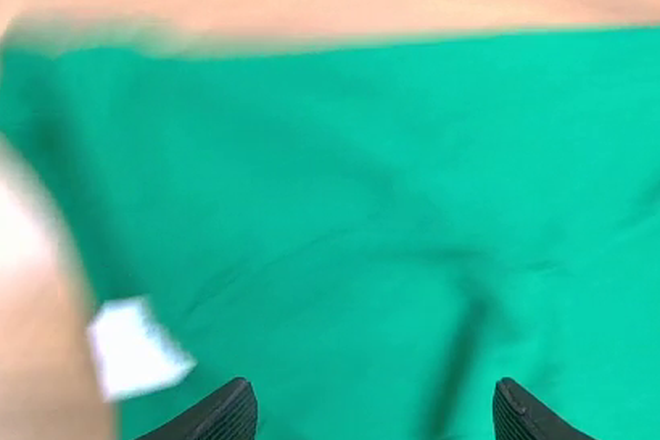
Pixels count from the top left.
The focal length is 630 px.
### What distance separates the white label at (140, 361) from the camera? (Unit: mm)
238 millimetres.

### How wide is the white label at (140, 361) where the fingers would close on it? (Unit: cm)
2.7 centimetres.

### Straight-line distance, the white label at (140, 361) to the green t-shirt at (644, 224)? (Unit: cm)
27.3 centimetres.

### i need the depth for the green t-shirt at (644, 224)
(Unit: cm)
35.4 centimetres.

